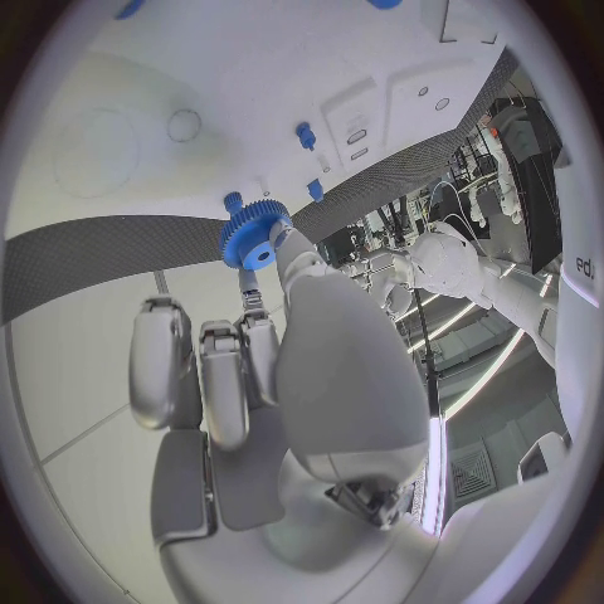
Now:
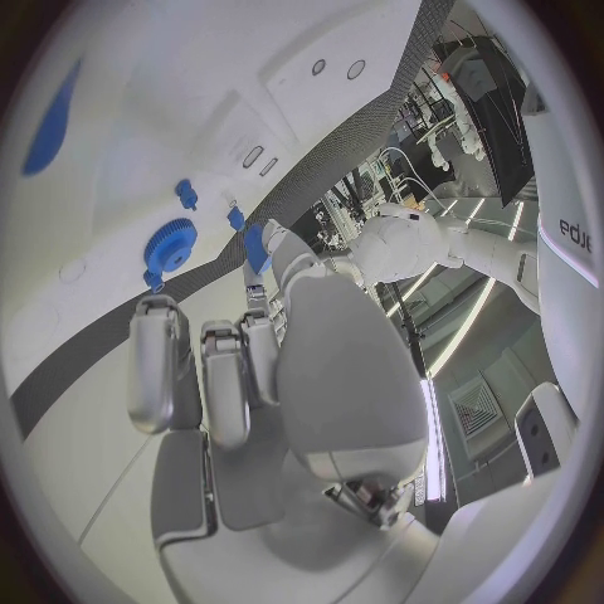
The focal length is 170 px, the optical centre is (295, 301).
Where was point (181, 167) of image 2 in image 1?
[311, 112]
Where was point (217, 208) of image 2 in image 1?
[311, 168]
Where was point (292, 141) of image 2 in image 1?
[382, 141]
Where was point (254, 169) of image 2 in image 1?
[351, 149]
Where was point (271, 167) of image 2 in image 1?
[360, 155]
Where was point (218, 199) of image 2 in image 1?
[315, 160]
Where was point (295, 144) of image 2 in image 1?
[382, 144]
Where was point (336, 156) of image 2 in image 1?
[398, 175]
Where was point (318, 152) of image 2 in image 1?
[389, 164]
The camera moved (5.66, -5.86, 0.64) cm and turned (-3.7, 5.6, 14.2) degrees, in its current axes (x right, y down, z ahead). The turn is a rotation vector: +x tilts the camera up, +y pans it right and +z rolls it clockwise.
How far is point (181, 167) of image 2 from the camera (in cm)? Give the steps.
In image 1: (311, 112)
Lens distortion: too large to triangulate
Estimated depth: about 9.6 cm
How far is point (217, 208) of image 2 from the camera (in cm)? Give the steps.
In image 1: (311, 168)
Lens distortion: too large to triangulate
Estimated depth: about 18.5 cm
